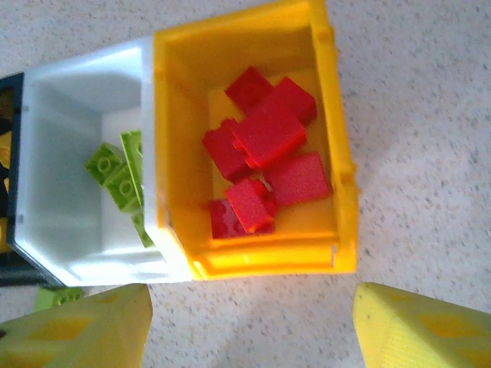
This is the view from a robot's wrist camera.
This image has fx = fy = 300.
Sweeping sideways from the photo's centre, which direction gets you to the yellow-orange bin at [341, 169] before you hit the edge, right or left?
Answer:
Right
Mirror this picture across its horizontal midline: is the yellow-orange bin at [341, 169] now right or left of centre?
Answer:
Right
